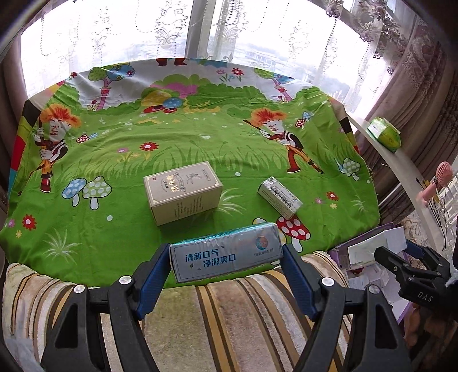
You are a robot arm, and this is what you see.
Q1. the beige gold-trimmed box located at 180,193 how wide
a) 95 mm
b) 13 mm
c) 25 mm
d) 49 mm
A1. a

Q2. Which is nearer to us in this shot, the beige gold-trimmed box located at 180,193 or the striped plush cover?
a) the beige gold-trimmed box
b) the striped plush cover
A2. b

